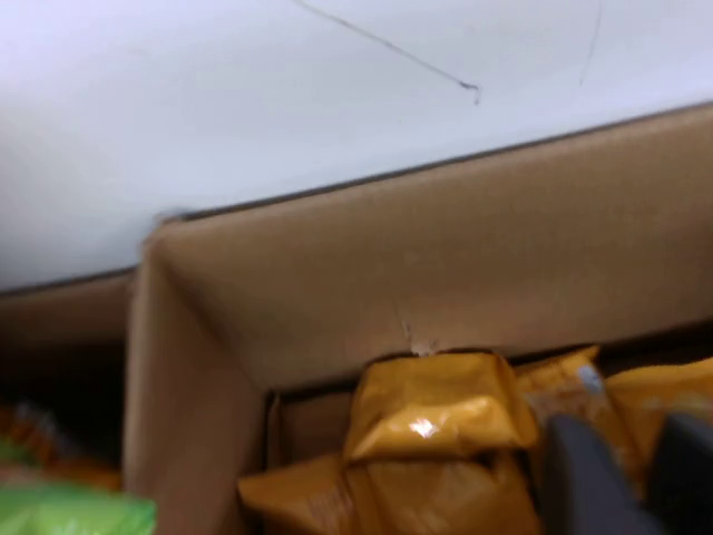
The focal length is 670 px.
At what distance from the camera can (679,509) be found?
10.6 cm

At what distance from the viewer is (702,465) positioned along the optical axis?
100 millimetres

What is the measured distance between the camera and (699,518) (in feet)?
0.333

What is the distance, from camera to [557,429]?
0.361 feet

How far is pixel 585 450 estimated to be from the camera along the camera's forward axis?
10.0 centimetres

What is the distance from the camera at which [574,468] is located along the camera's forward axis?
96 mm
